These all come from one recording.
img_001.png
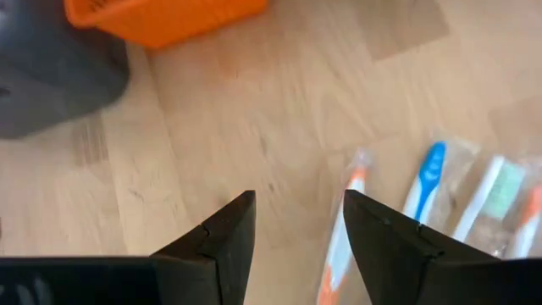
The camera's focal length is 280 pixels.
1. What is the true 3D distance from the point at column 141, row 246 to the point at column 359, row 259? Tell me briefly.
Best guess: 13.7 cm.
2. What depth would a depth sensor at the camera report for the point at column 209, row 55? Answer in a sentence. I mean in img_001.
The camera is 18.2 cm from the point at column 209, row 55.
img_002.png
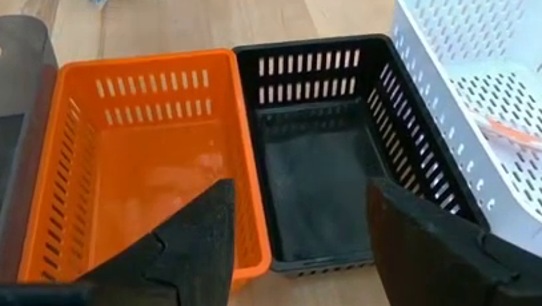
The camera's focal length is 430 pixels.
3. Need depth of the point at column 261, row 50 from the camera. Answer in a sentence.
It's 28.3 cm away.
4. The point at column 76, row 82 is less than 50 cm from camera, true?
Yes
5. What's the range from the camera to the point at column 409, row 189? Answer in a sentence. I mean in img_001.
It's about 14.6 cm away.
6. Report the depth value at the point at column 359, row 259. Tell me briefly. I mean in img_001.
Maybe 9.0 cm.
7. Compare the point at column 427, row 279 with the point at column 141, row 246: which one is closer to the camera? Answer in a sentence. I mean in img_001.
The point at column 427, row 279 is the nearer one.
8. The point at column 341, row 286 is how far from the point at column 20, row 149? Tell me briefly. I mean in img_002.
18.2 cm or so.
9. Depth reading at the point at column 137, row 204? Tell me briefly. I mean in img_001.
About 17.3 cm.
